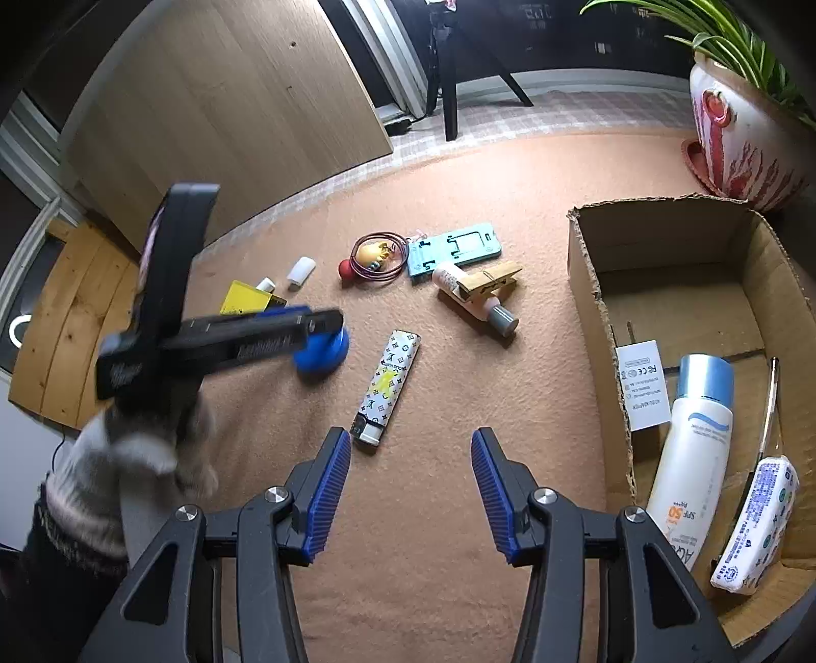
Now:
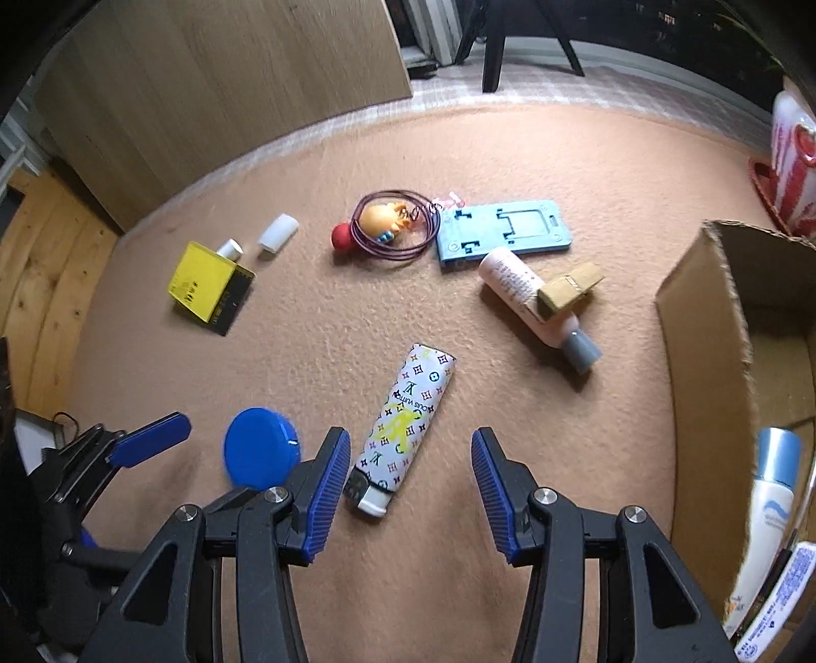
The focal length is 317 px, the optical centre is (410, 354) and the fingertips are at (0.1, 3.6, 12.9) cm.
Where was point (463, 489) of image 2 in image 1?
[431, 423]
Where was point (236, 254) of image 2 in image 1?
[271, 288]
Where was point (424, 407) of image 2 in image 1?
[400, 367]
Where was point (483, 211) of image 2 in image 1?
[438, 239]
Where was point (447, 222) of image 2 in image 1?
[413, 250]
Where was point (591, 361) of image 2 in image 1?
[510, 326]
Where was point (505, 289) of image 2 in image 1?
[448, 288]
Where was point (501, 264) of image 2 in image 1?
[444, 272]
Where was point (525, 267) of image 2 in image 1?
[460, 271]
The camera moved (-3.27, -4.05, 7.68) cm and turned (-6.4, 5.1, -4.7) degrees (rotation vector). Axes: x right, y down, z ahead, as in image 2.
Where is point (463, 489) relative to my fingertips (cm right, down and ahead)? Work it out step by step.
Same point in image 1: (431, 423)
Lens distortion: too large to triangulate
Depth by eye ≈ 13.6 cm
Right of the camera ≈ 2.5 cm
Down from the camera ≈ 6.3 cm
From the fingertips = (right, down, depth) - fingertips = (2.5, 6.3, 13.6) - (0.1, 3.6, 12.9) = (2.4, 2.7, 0.7) cm
Between the fingers? no
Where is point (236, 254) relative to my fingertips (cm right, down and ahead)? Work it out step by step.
Same point in image 1: (271, 288)
Lens distortion: too large to triangulate
Depth by eye ≈ 22.1 cm
Right of the camera ≈ -14.2 cm
Down from the camera ≈ -8.1 cm
From the fingertips = (right, down, depth) - fingertips = (-14.2, -8.1, 22.1) - (0.1, 3.6, 12.9) = (-14.3, -11.7, 9.2) cm
Between the fingers? no
